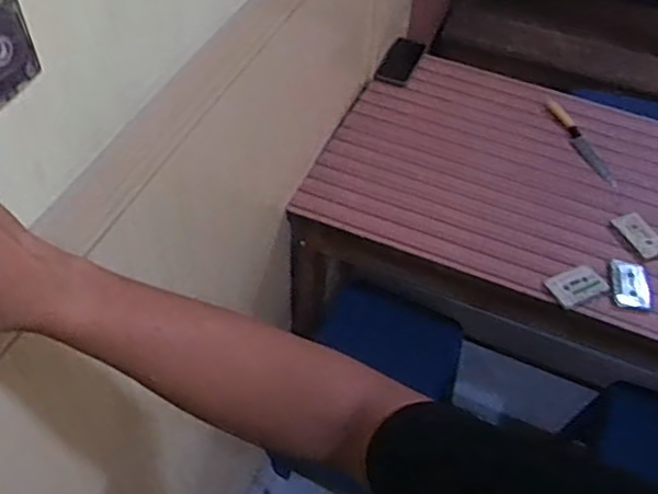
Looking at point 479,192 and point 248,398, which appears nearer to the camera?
point 248,398

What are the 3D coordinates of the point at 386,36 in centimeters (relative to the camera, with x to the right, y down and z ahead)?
(13.0, -47.7, 155.8)

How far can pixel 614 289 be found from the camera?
1.203 m

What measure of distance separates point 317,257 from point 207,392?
93.4cm

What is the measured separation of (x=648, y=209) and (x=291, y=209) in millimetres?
696

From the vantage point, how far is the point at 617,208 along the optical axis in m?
1.331

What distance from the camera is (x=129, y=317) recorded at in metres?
0.441

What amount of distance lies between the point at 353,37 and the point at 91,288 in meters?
1.095

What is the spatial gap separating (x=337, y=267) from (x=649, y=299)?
2.034 feet

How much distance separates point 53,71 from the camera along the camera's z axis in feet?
1.875

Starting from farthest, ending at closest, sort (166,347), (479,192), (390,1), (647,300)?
(390,1)
(479,192)
(647,300)
(166,347)

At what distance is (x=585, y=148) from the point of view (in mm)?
1434

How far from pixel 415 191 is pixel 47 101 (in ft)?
2.817

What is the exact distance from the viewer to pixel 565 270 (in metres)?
1.220

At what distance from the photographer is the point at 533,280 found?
119.2 cm

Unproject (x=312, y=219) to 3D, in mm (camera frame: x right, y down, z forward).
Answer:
(-31, -51, 1274)

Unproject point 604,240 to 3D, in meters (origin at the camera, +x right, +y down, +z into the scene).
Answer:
(0.512, -0.012, 1.271)

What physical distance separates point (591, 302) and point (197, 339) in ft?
2.967

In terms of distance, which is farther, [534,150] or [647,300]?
[534,150]

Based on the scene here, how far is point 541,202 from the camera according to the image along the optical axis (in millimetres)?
1334

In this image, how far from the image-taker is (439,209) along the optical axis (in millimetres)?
1299

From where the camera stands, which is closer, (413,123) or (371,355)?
(413,123)

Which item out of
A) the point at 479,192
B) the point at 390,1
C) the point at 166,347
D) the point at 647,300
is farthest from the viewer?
the point at 390,1
